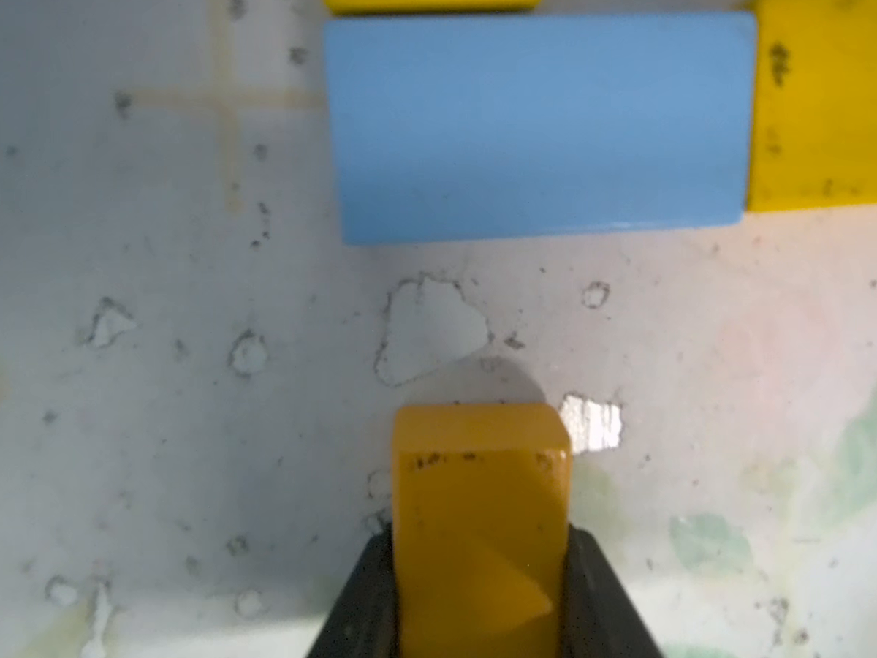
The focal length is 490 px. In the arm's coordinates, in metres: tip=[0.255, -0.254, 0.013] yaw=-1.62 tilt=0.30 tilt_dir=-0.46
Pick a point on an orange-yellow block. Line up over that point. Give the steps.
Orange-yellow block: pixel (481, 460)
Where the gripper would land: (480, 536)
Error right in the picture ≈ -0.001 m
Error up in the picture ≈ 0.025 m
Picture right, in the arm's axes = (cos(yaw), sin(yaw)) = (cos(-1.62), sin(-1.62)) = (-0.049, -0.999)
Picture up, in the arm's axes = (-sin(yaw), cos(yaw)) = (0.999, -0.049)
Move = error right × picture right + error up × picture up = -0.001 × (-0.049, -0.999) + 0.025 × (0.999, -0.049) = (0.025, 0.000) m
New position = tip + move = (0.255, -0.254) + (0.025, 0.000) = (0.280, -0.254) m
Distance to move = √(0.025² + 0.000²) = 0.025 m
Lined up before moving (within 0.02 m)? 0.025 ≥ 0.02, so no
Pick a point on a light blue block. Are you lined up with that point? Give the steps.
Light blue block: pixel (511, 125)
Where the gripper would land: (480, 536)
Error right in the picture ≈ 0.003 m
Error up in the picture ≈ 0.071 m
Picture right, in the arm's axes = (cos(yaw), sin(yaw)) = (cos(-1.62), sin(-1.62)) = (-0.049, -0.999)
Picture up, in the arm's axes = (-sin(yaw), cos(yaw)) = (0.999, -0.049)
Move = error right × picture right + error up × picture up = 0.003 × (-0.049, -0.999) + 0.071 × (0.999, -0.049) = (0.071, -0.006) m
New position = tip + move = (0.255, -0.254) + (0.071, -0.006) = (0.326, -0.260) m
Distance to move = √(0.071² + (-0.006)²) = 0.071 m
Lined up (within 0.02 m)? 0.071 ≥ 0.02, so no
